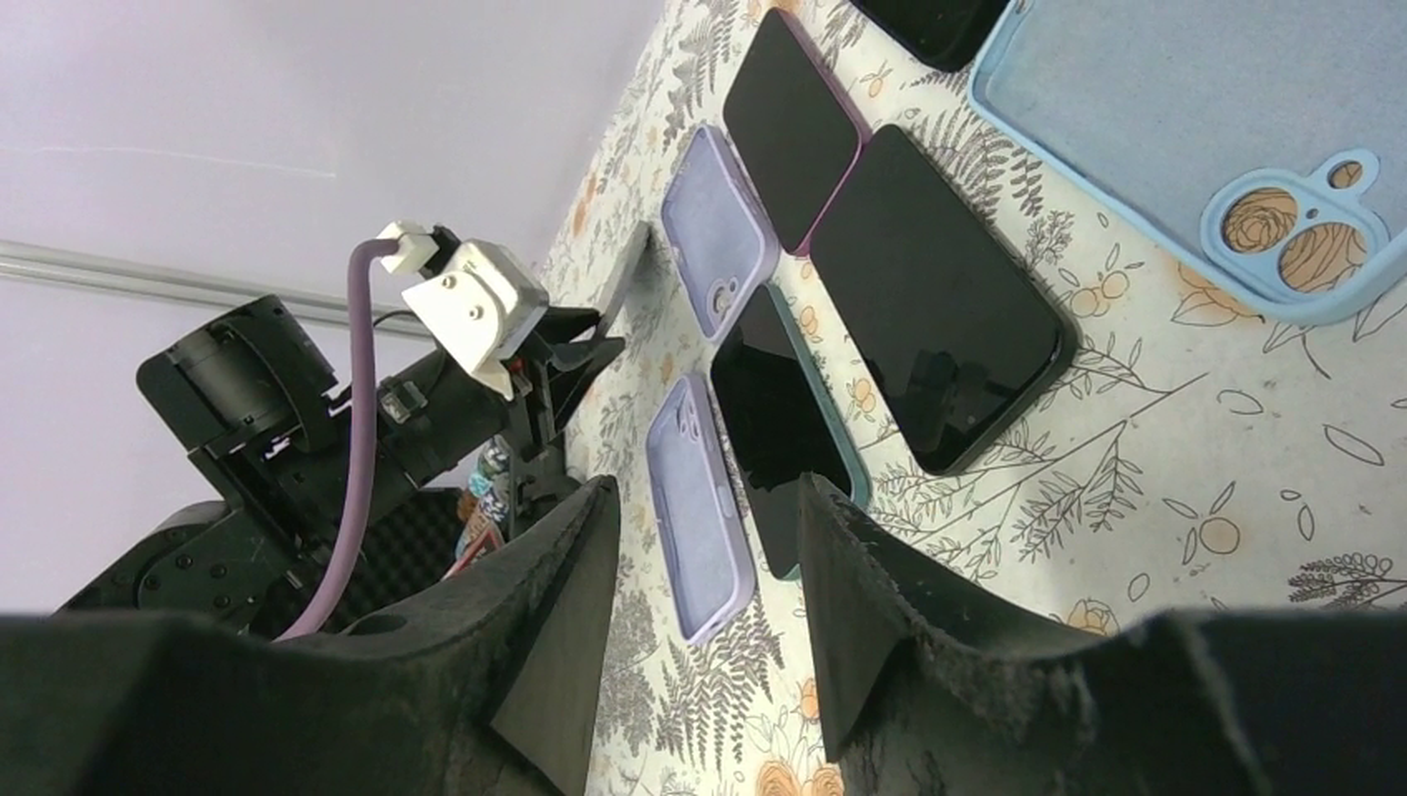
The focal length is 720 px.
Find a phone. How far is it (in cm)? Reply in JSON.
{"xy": [964, 339], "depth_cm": 25.0}
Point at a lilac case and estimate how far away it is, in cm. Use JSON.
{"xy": [710, 567], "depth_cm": 40.4}
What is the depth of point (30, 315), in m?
0.77
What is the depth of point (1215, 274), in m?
0.18
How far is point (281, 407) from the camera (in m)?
0.33
